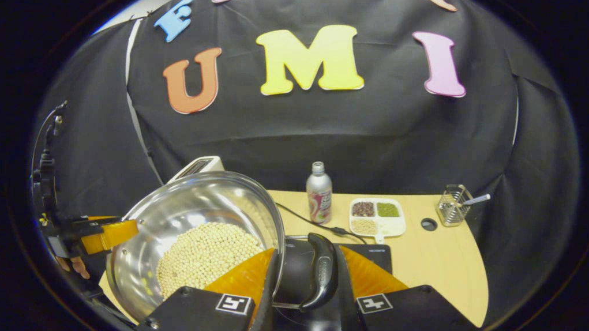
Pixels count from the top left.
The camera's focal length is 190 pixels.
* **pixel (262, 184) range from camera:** 83 cm
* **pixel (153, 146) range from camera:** 75 cm
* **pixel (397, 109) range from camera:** 54 cm
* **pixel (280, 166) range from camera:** 76 cm
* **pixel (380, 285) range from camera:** 7 cm
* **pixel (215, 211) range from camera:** 23 cm
